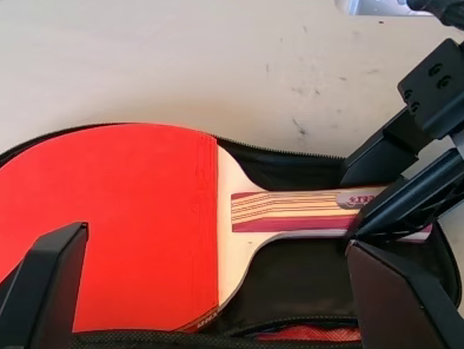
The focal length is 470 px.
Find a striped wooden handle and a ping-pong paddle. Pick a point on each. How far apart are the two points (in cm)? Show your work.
Striped wooden handle: at (258, 211), depth ≈ 24.8 cm
Ping-pong paddle: at (172, 210), depth ≈ 25.6 cm
Gap in the image plane ≈ 4.6 cm
Depth gap = 25.6 − 24.8 = 0.8 cm
Distance = √(gap in the image plane² + depth gap²) = √(4.6² + 0.8²) = 4.7 cm
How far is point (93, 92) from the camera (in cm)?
35.8
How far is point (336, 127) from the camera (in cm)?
31.2
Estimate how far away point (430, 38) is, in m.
0.38
